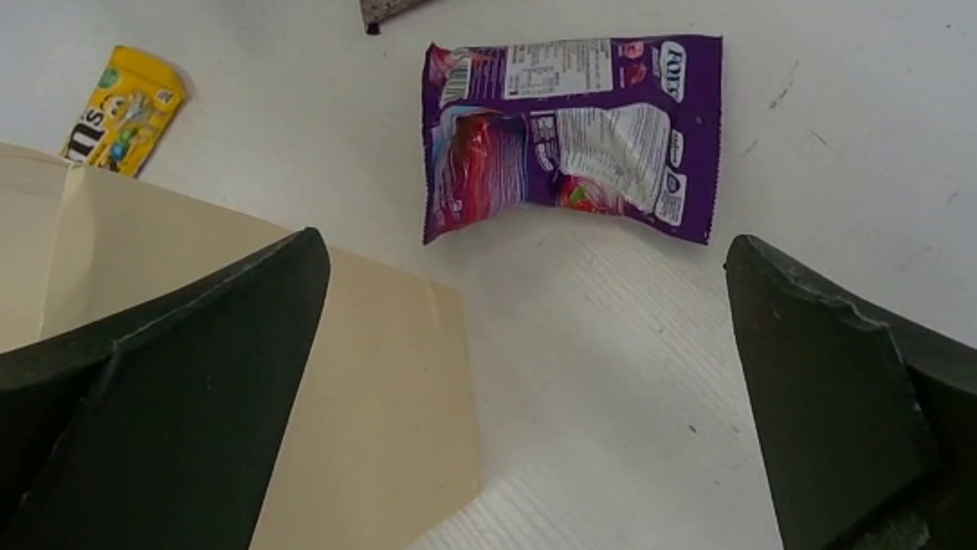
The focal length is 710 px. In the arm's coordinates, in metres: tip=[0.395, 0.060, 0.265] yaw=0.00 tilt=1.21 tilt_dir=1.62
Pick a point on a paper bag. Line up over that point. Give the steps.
Paper bag: pixel (80, 244)
Where the gripper would land: (594, 344)
Error right in the image: about -0.092 m
Error up in the image: about -0.001 m
Image right, in the arm's axes = (cos(yaw), sin(yaw)) = (cos(0.00), sin(0.00)) = (1.000, 0.000)
Image up, in the arm's axes = (-sin(yaw), cos(yaw)) = (0.000, 1.000)
Move = error right * image right + error up * image up = -0.092 * (1.000, 0.000) + (-0.001) * (0.000, 1.000) = (-0.092, -0.001) m
New position = tip + move = (0.395, 0.060) + (-0.092, -0.001) = (0.303, 0.059) m
Length of the move = sqrt((-0.092)^2 + (-0.001)^2) = 0.092 m
Lined up already (within 0.02 m)? 0.092 >= 0.02, so no
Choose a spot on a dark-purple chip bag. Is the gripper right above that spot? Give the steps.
Dark-purple chip bag: pixel (581, 125)
Where the gripper would land: (594, 344)
Error right in the image: about -0.003 m
Error up in the image: about 0.104 m
Image right, in the arm's axes = (cos(yaw), sin(yaw)) = (cos(0.00), sin(0.00)) = (1.000, 0.000)
Image up, in the arm's axes = (-sin(yaw), cos(yaw)) = (0.000, 1.000)
Move = error right * image right + error up * image up = -0.003 * (1.000, 0.000) + 0.104 * (0.000, 1.000) = (-0.003, 0.104) m
New position = tip + move = (0.395, 0.060) + (-0.003, 0.104) = (0.392, 0.164) m
Length of the move = sqrt((-0.003)^2 + 0.104^2) = 0.104 m
Lined up (within 0.02 m)? 0.104 >= 0.02, so no
